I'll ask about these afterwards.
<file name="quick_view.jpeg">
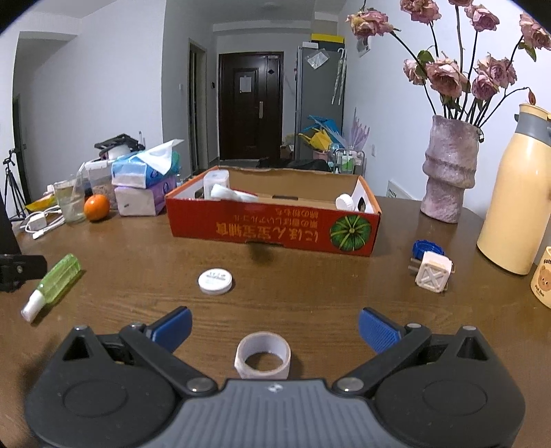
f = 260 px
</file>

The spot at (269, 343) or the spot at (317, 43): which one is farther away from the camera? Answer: the spot at (317, 43)
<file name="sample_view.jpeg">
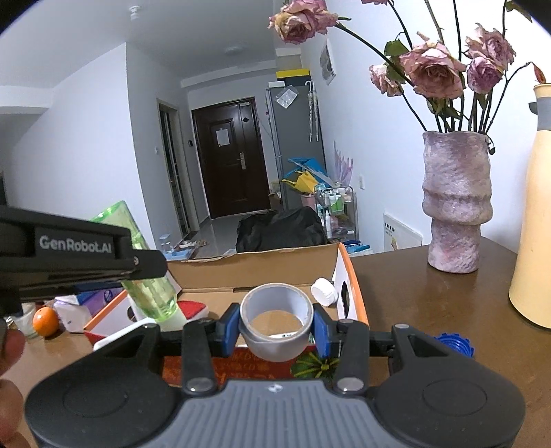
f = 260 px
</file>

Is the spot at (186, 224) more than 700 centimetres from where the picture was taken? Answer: no
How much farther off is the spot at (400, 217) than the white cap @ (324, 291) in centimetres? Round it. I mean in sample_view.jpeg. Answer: 80 centimetres
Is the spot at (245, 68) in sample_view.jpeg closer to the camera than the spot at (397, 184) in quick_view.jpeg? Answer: no
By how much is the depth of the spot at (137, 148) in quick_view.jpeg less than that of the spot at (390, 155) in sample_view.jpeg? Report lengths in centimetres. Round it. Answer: 60 centimetres
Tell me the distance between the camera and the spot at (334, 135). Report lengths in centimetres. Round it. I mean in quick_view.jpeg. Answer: 210 centimetres
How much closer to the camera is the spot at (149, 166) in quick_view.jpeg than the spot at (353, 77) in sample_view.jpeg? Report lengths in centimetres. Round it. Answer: 85 centimetres
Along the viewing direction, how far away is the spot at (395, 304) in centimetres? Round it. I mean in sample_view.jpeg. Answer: 33 centimetres
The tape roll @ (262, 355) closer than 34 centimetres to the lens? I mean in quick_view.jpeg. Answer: yes
